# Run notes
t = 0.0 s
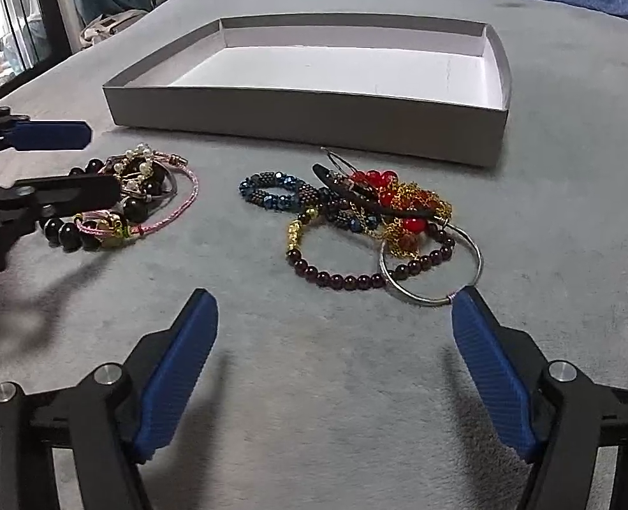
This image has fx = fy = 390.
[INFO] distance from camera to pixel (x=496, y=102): 23 cm
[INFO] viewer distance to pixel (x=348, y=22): 33 cm
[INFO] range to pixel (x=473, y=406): 12 cm
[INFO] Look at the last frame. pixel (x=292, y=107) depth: 21 cm
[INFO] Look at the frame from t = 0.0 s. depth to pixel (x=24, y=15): 140 cm
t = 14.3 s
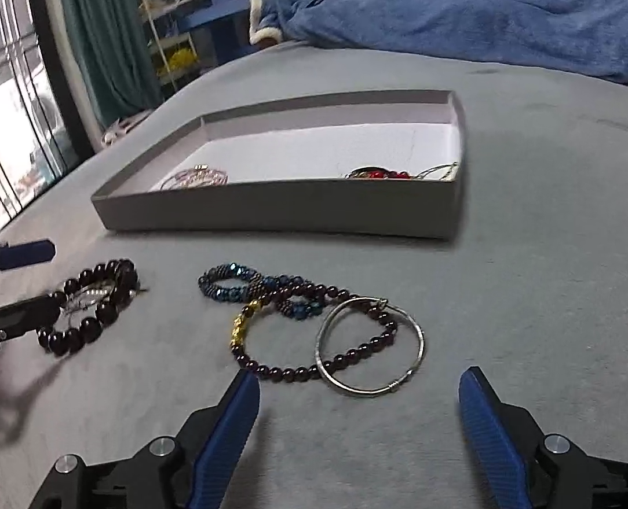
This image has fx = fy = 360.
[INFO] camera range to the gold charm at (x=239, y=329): 16 cm
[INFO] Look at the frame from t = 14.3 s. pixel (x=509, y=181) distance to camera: 23 cm
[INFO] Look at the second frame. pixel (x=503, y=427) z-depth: 7 cm
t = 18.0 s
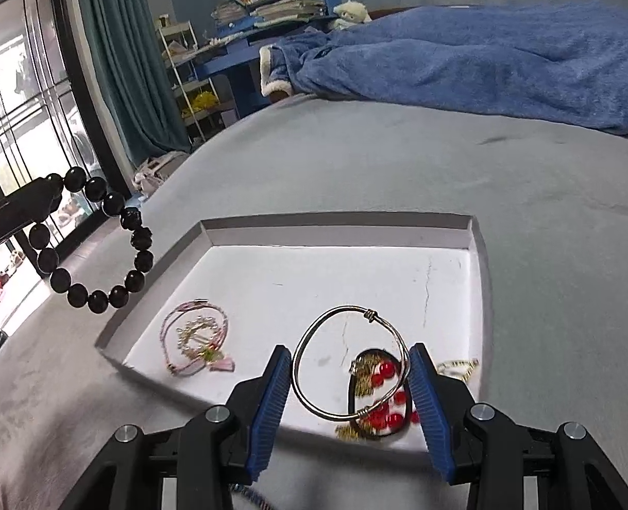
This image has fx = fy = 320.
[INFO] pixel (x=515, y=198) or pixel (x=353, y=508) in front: Pixel (x=353, y=508)
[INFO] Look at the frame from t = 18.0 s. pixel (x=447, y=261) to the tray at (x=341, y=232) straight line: 10 cm
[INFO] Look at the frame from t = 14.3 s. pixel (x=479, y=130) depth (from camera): 31 cm
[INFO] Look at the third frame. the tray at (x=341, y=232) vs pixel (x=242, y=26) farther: Pixel (x=242, y=26)
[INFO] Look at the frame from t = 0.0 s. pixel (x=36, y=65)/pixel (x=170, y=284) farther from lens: Pixel (x=36, y=65)
